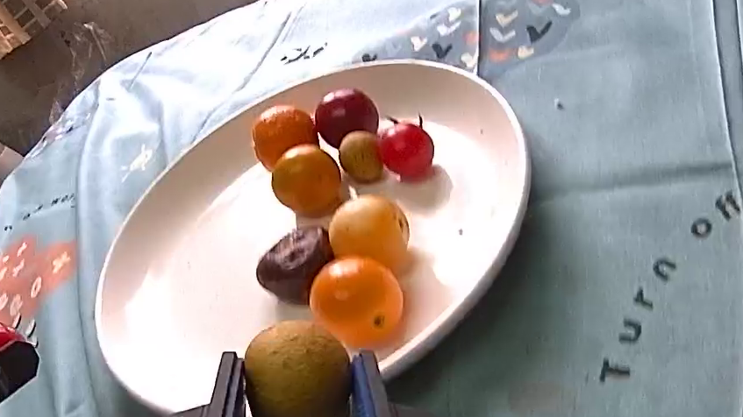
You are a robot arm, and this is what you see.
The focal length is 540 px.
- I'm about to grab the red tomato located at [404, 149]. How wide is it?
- The real-world width of the red tomato located at [404, 149] is close to 1.1in.
